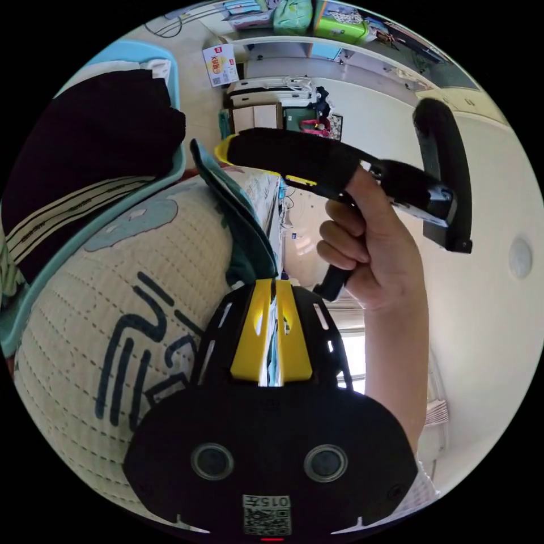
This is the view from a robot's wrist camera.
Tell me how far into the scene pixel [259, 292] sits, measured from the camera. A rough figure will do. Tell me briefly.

4 inches from the camera.

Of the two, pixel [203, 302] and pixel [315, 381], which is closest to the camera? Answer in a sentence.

It looks like pixel [315, 381] is nearer.

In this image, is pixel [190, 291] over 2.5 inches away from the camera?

Yes

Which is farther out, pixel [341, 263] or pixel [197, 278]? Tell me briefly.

Probably pixel [341, 263].

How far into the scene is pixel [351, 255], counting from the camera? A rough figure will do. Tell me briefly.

5 inches.

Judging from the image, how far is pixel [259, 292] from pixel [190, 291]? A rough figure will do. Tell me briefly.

About 2 inches.

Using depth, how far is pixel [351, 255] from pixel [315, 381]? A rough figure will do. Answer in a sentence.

It's about 4 inches.

